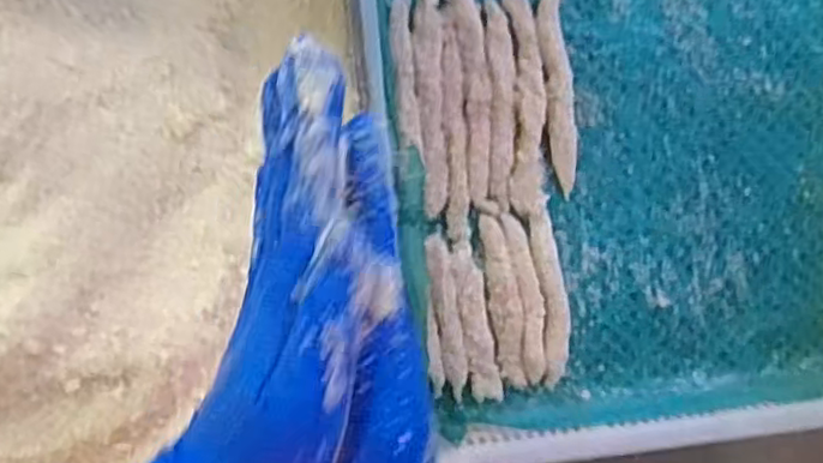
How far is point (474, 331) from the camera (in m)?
0.535
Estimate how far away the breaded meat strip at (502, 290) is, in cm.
53.9
